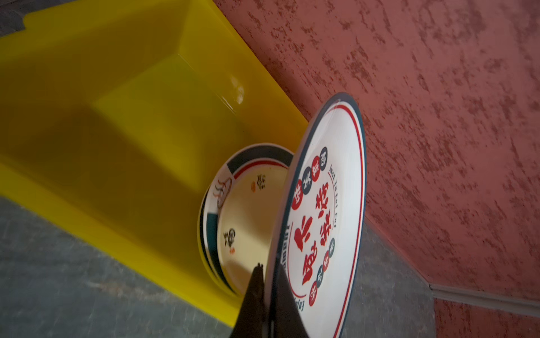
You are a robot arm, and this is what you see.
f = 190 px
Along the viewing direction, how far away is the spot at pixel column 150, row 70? About 10.0 inches.
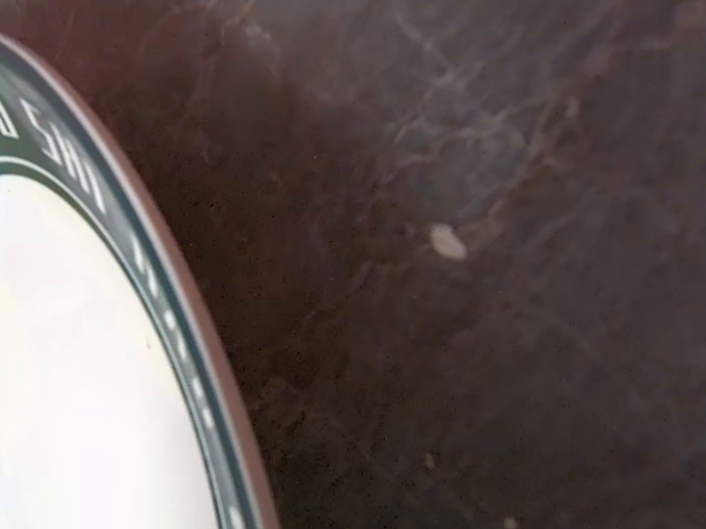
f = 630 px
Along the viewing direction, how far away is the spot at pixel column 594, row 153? About 3.3 inches.
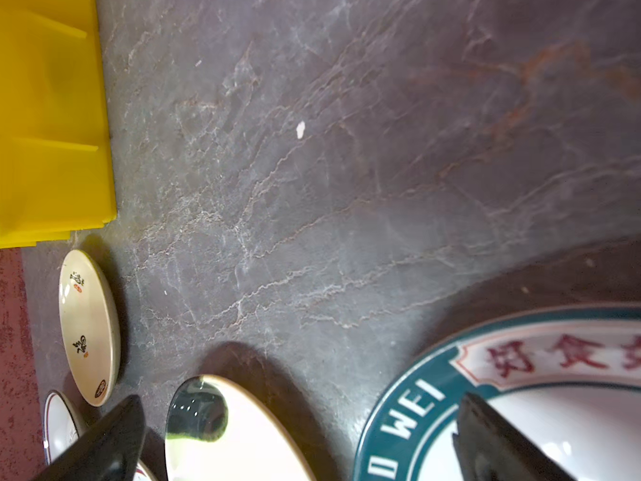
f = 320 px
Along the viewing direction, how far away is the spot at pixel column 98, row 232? About 12.5 inches.
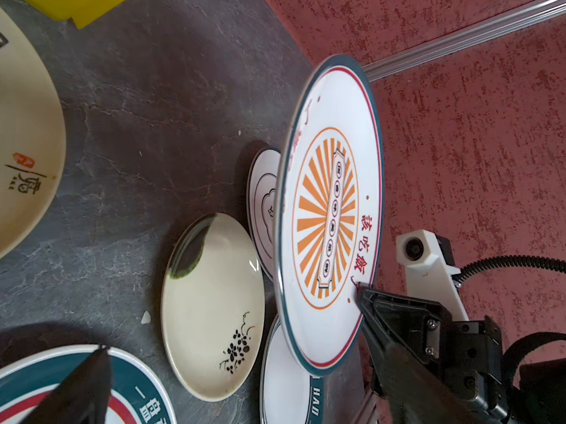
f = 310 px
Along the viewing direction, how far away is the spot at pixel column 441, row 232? About 30.2 inches.
